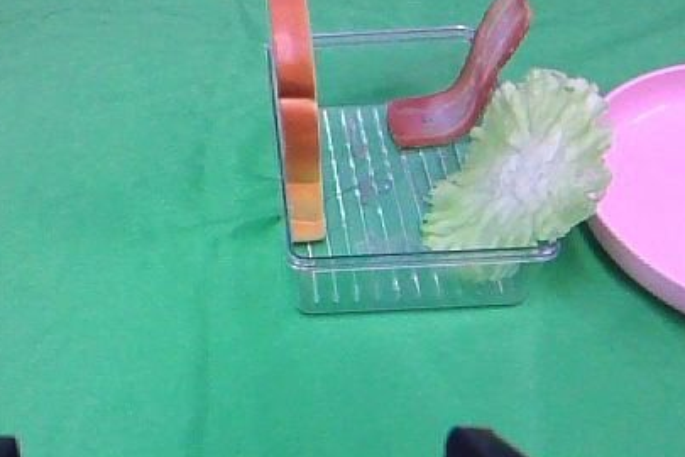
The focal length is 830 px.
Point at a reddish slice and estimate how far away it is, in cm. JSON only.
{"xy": [440, 117], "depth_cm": 53.7}
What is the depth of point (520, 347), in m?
0.428
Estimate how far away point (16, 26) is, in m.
0.631
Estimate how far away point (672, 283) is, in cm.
42.1
